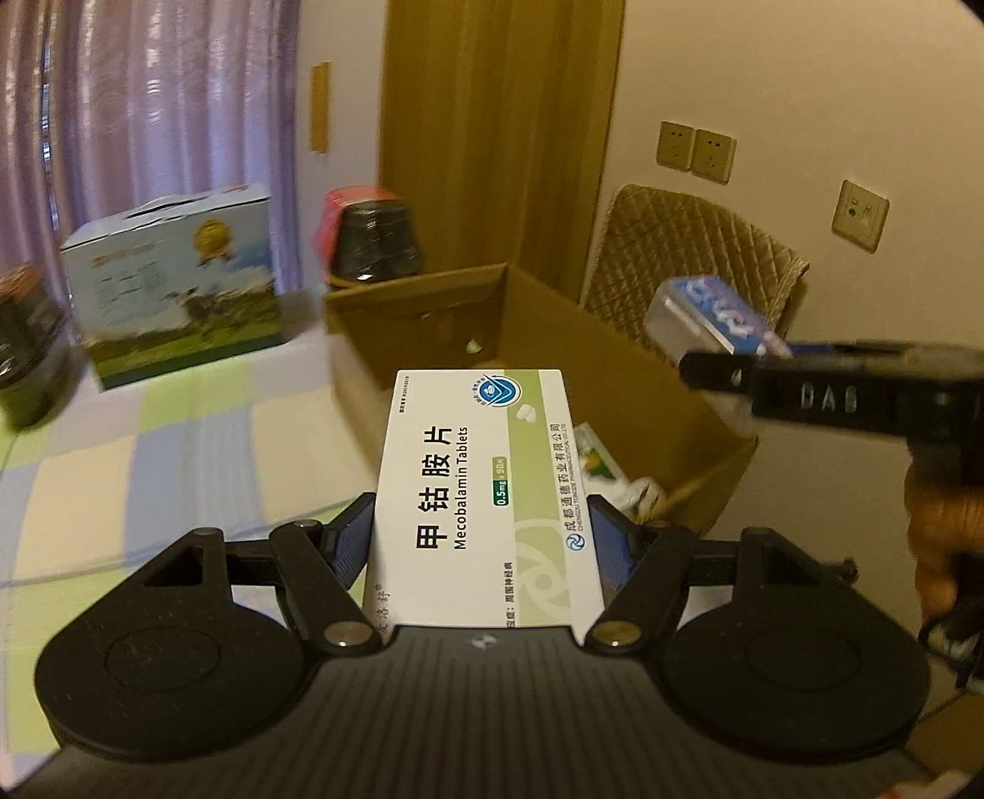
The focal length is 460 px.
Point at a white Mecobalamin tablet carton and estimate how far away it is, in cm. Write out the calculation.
Position in the image: (480, 486)
Edges: (377, 496), (585, 503)
Span in pixels = √((585 − 377)² + (503 − 496)²) = 208 px
Real span ≈ 6.7 cm
Depth = focal length × real span ÷ span in pixels = 460 × 6.7 ÷ 208 = 14.8 cm
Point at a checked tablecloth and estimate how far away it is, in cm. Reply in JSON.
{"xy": [154, 443], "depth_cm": 39.8}
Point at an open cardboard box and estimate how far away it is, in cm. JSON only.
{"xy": [615, 381], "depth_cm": 40.2}
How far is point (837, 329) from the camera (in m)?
0.573
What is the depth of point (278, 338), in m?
0.560
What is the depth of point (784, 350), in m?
0.186
